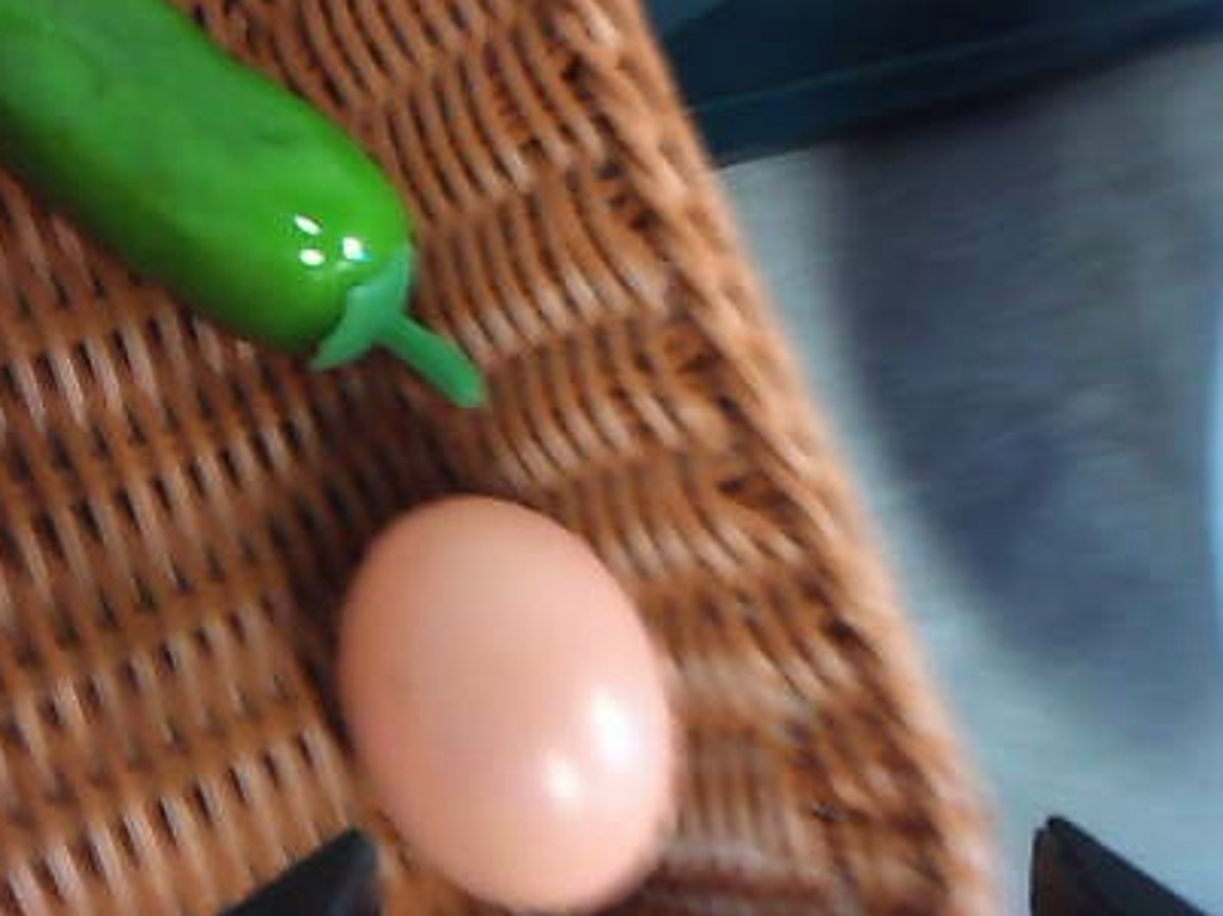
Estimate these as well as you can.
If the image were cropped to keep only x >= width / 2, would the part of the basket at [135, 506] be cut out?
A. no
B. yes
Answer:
B.
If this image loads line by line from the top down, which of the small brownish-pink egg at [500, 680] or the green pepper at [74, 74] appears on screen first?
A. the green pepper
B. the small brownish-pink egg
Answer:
A.
